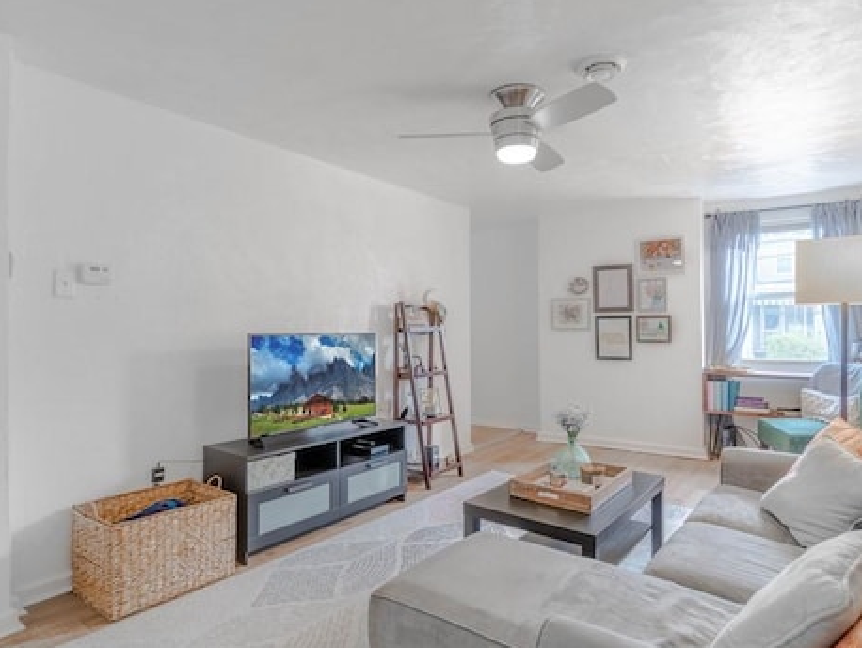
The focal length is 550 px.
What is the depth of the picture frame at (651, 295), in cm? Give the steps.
Opposite edges: (652, 277), (652, 314)
Real span ≈ 35.8 cm
Apparent span = 314 - 277 = 37 px
Distance from the camera = focal length · real span / apparent span = 550 · 35.8 / 37 = 532.2 cm
